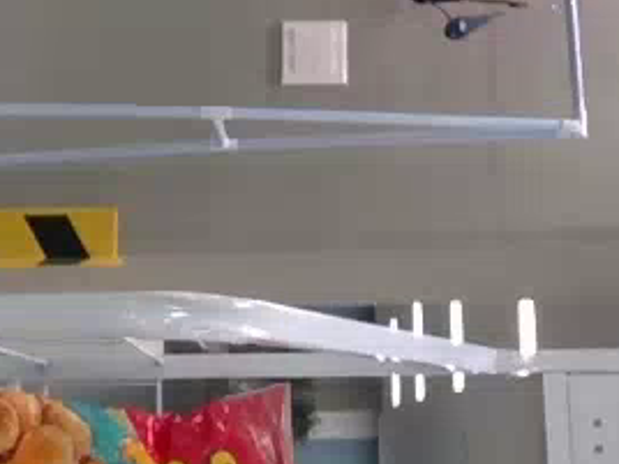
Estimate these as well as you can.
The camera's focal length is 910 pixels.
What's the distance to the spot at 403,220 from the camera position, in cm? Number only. 163.5
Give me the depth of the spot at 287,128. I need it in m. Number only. 1.655
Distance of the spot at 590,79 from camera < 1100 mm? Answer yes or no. no
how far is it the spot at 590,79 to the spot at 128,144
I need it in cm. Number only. 83.3
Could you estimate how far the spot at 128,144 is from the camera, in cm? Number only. 167.1
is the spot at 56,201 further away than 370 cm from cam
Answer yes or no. no
